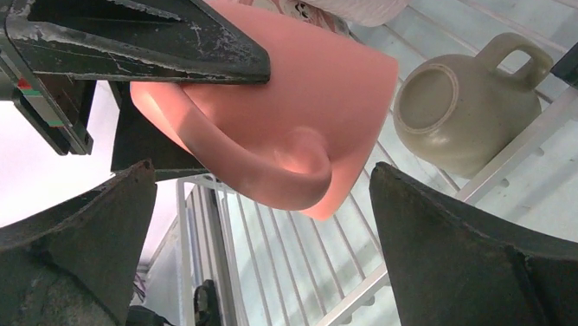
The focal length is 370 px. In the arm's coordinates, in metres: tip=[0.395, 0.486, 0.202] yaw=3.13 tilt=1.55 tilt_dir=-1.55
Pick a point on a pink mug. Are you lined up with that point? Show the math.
Pink mug: at (282, 134)
Going straight down, the gripper lands at: (507, 249)
Error right in the picture ≈ 0.022 m (measured parallel to the ground, though from here the point appears left of the landing spot)
Error up in the picture ≈ 0.001 m
Picture right, in the arm's axes = (cos(yaw), sin(yaw)) = (cos(3.13), sin(3.13)) = (-1.000, 0.012)
Picture up, in the arm's axes = (-sin(yaw), cos(yaw)) = (-0.012, -1.000)
Move = error right × picture right + error up × picture up = 0.022 × (-1.000, 0.012) + 0.001 × (-0.012, -1.000) = (-0.022, -0.001) m
New position = tip + move = (0.395, 0.486) + (-0.022, -0.001) = (0.373, 0.485) m
Length of the move = √((-0.022)² + (-0.001)²) = 0.022 m
Lined up (within 0.02 m)? 0.022 ≥ 0.02, so no
